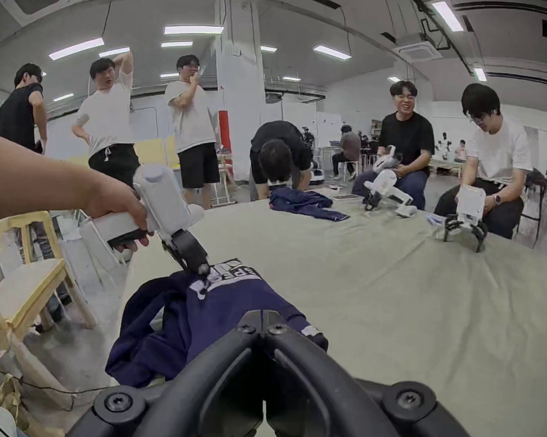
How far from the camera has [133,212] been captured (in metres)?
0.31

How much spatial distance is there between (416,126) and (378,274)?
4.363 feet

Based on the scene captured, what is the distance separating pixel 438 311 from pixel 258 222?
669 mm

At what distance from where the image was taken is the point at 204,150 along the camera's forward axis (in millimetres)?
1852

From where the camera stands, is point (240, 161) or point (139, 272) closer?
point (139, 272)

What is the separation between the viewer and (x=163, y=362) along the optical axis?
0.702 feet

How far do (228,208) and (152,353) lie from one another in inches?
34.52

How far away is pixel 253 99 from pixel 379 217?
14.380 feet

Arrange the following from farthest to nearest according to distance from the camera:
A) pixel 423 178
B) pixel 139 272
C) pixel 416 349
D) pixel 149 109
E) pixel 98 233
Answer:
pixel 149 109 → pixel 423 178 → pixel 139 272 → pixel 98 233 → pixel 416 349

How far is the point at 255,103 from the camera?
4217mm

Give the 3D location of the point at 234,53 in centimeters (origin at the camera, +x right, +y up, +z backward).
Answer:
(-82.3, 367.0, -369.2)

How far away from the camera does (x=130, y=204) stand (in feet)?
0.99

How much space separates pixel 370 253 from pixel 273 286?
0.28m

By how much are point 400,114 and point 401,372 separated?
1.59 meters

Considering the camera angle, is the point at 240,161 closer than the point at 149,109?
Yes

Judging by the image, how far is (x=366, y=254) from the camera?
517mm

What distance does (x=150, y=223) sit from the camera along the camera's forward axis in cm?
33.1

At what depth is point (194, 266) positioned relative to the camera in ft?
1.16

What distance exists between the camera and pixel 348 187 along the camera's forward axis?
3.73m

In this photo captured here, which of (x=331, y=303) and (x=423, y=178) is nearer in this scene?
(x=331, y=303)

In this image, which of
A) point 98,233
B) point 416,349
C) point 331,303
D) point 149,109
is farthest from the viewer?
point 149,109

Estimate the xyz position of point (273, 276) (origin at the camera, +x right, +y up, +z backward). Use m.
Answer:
(0.001, -0.130, -0.462)

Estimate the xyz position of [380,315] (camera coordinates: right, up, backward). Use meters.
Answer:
(0.188, -0.166, -0.312)
